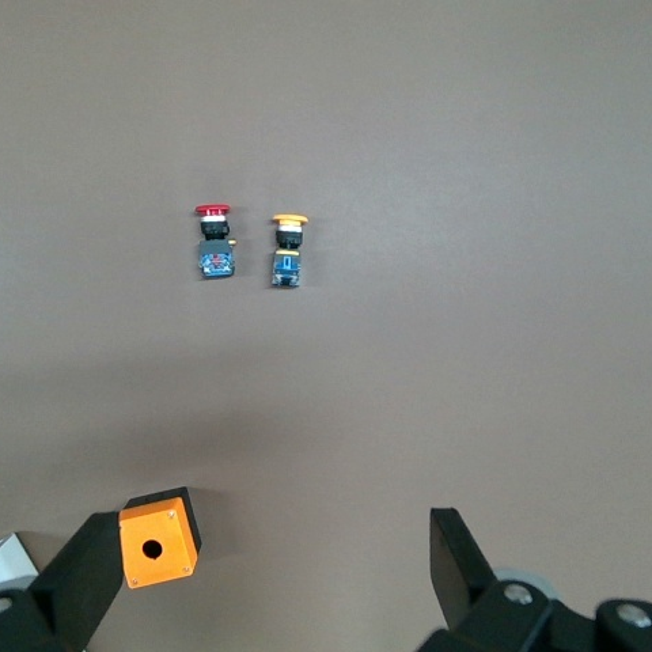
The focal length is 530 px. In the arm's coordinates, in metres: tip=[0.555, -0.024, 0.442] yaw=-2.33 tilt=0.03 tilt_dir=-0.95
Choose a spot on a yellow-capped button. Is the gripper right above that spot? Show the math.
Yellow-capped button: at (287, 249)
Where the gripper would land: (295, 347)
Gap right in the image: about -0.006 m
Gap up in the image: about 0.110 m
Image right, in the arm's axes = (cos(yaw), sin(yaw)) = (cos(-2.33), sin(-2.33)) = (-0.688, -0.725)
Image up, in the arm's axes = (-sin(yaw), cos(yaw)) = (0.725, -0.688)
Move = gap right * image right + gap up * image up = -0.006 * (-0.688, -0.725) + 0.110 * (0.725, -0.688) = (0.084, -0.071) m
Target = tip + move = (0.555, -0.024) + (0.084, -0.071) = (0.639, -0.095) m
Length of the move = sqrt(0.084^2 + (-0.071)^2) = 0.110 m
Lined up (within 0.02 m)? 0.110 >= 0.02, so no
